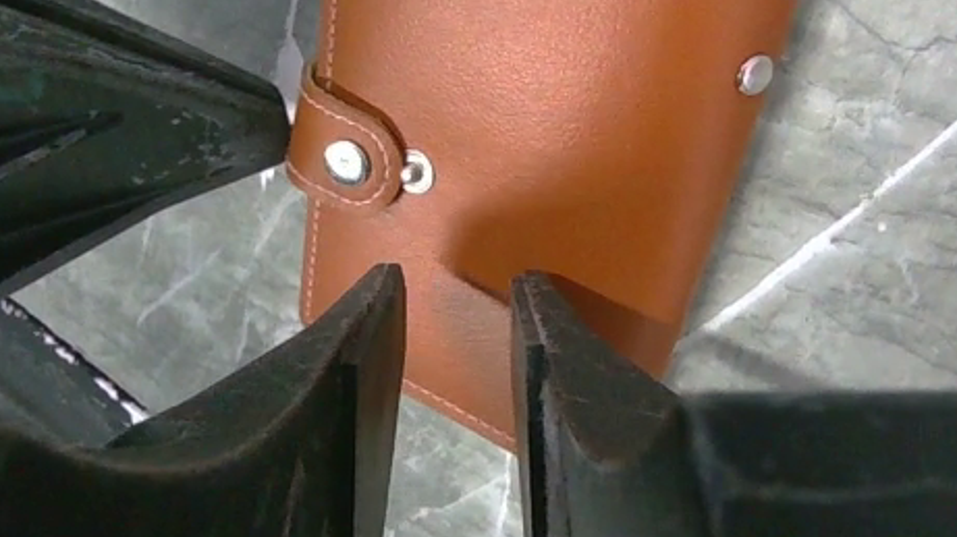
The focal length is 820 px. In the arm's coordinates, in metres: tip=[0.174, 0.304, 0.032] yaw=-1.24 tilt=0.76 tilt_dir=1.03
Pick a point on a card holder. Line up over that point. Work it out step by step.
Card holder: at (540, 75)
Spot straight below the gripper: (489, 265)
Gap right in the picture: about 0.011 m
Gap up in the picture: about 0.038 m
Picture right, in the arm's axes = (cos(yaw), sin(yaw)) = (cos(-1.24), sin(-1.24)) = (0.325, -0.946)
Picture up, in the arm's axes = (-sin(yaw), cos(yaw)) = (0.946, 0.325)
Move = gap right * picture right + gap up * picture up = 0.011 * (0.325, -0.946) + 0.038 * (0.946, 0.325) = (0.040, 0.002) m
New position = tip + move = (0.174, 0.304) + (0.040, 0.002) = (0.214, 0.306) m
Length of the move = sqrt(0.040^2 + 0.002^2) = 0.040 m
Lined up before the move (within 0.02 m)? 0.040 >= 0.02, so no
